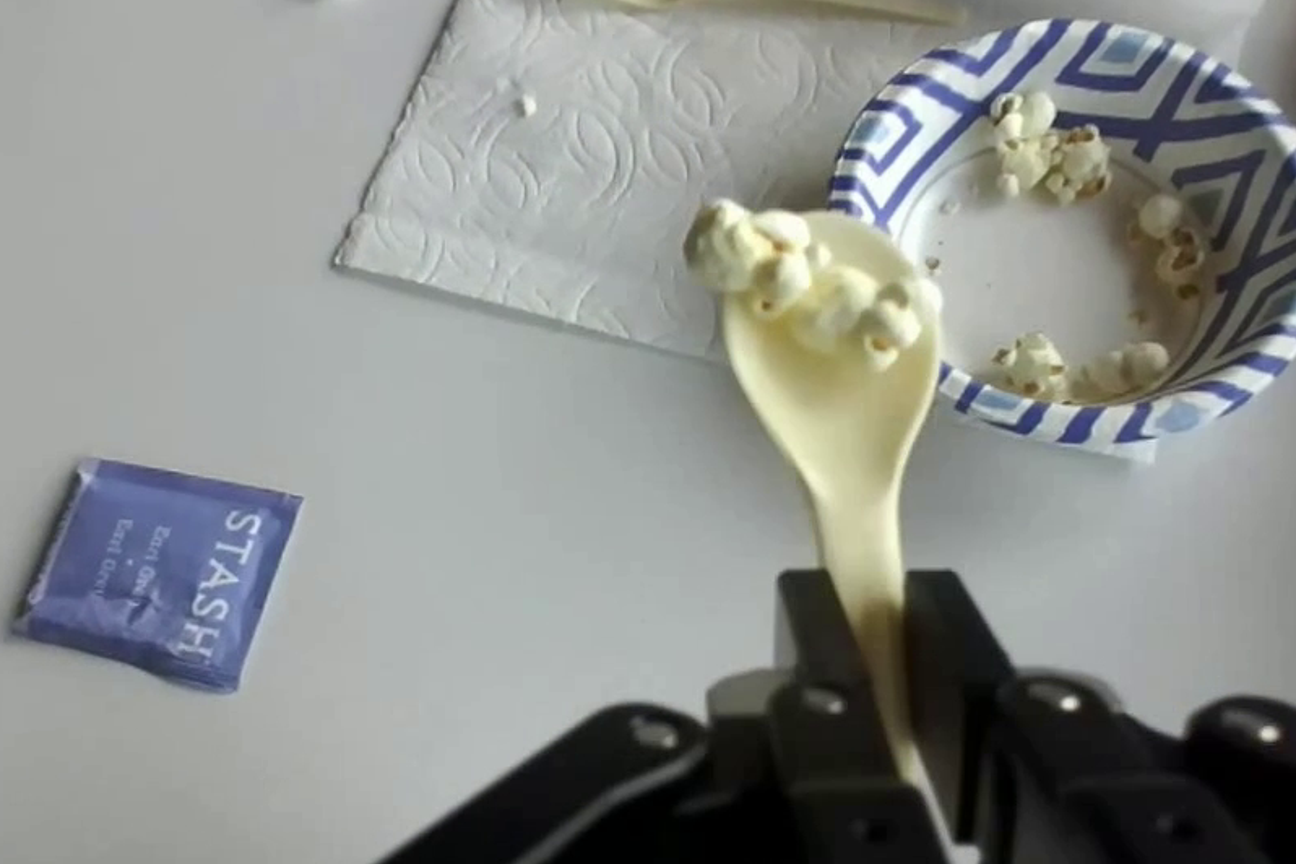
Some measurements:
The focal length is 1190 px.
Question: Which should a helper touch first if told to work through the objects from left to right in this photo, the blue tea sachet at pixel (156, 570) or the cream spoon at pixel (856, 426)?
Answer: the blue tea sachet

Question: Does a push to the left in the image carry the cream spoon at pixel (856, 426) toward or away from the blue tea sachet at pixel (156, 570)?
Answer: toward

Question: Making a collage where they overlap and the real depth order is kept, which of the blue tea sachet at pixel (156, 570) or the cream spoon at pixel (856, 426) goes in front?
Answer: the cream spoon

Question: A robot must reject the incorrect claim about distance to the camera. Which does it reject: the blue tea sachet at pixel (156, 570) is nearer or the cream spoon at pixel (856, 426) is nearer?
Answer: the blue tea sachet is nearer

